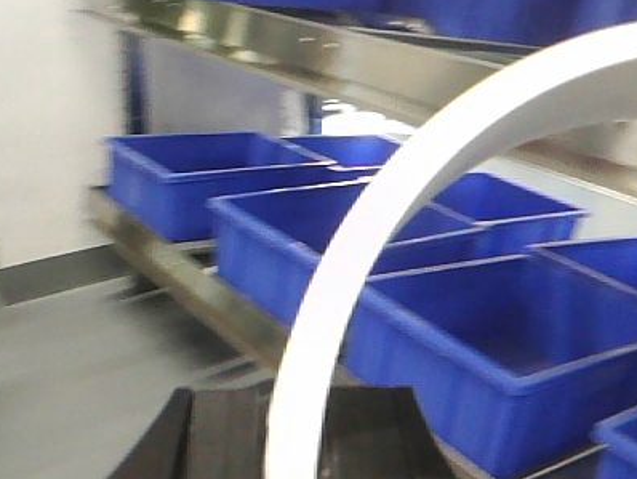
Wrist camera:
How far away from the viewer does point (96, 111) sit?
[1] 7.4 ft [2] 4.1 ft [3] 2.3 ft [4] 13.1 ft
=> [1] 7.4 ft
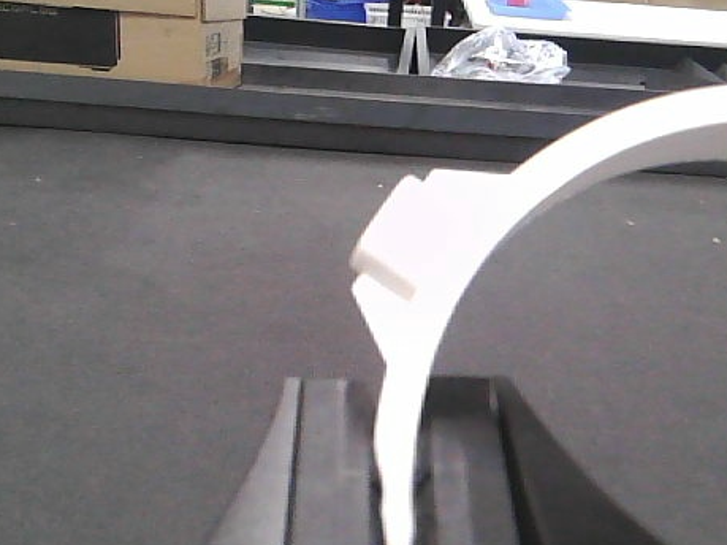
How far away from the viewer does point (411, 189) sit?
[1] 1.0 ft [2] 0.5 ft
=> [2] 0.5 ft
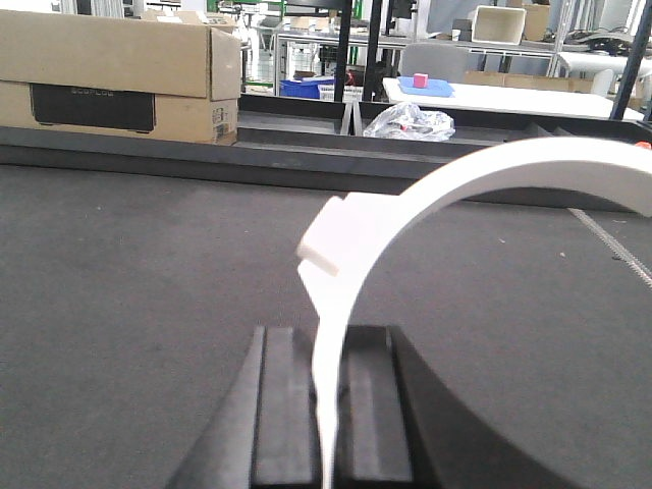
How far away from the viewer does point (296, 269) sit?
[1] 1.5 ft [2] 2.4 ft [3] 1.0 ft [4] 3.9 ft
=> [2] 2.4 ft
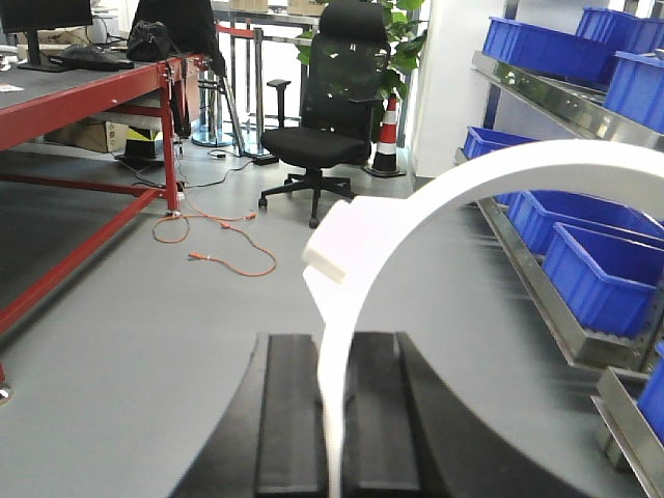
How far away from the viewer does point (113, 36) sit?
[1] 12.5 ft [2] 6.1 ft [3] 8.7 ft
=> [3] 8.7 ft
